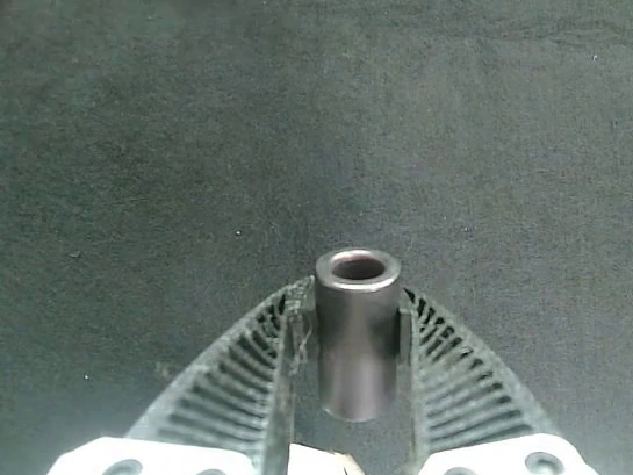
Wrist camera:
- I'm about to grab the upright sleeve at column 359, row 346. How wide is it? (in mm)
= 20
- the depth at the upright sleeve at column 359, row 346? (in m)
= 0.123
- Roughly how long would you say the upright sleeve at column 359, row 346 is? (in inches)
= 1.7
